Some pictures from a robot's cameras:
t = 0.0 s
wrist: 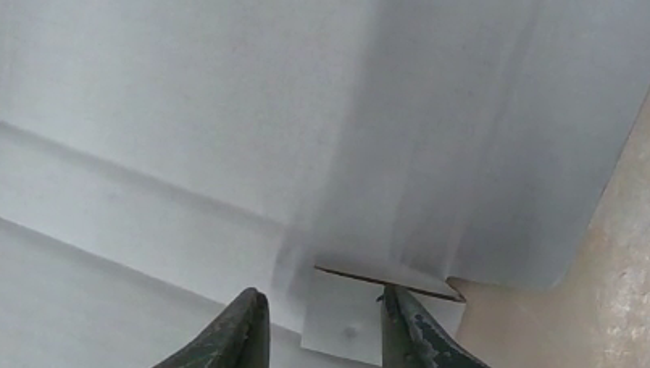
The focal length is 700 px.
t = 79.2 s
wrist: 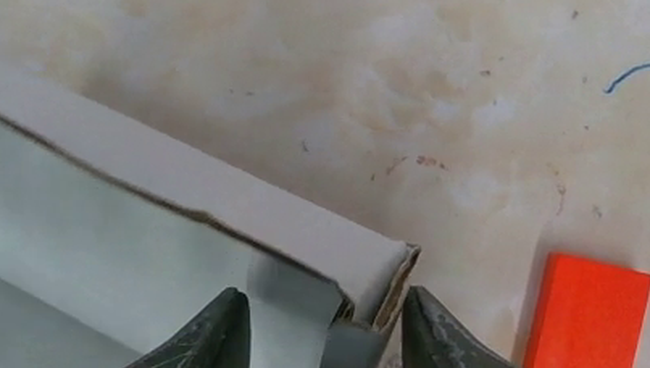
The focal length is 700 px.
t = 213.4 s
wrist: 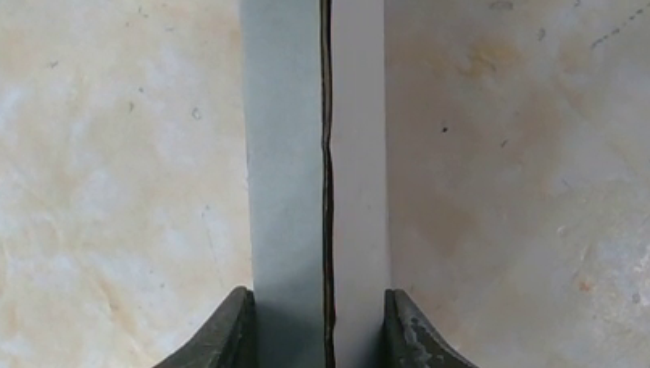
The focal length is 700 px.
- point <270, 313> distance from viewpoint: 126 mm.
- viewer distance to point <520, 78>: 189 mm.
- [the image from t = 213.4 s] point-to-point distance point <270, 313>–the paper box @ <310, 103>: 38 mm.
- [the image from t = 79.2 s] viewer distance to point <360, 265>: 128 mm.
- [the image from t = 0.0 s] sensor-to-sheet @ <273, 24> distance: 142 mm.
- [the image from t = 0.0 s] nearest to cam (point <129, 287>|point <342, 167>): Point <342, 167>.
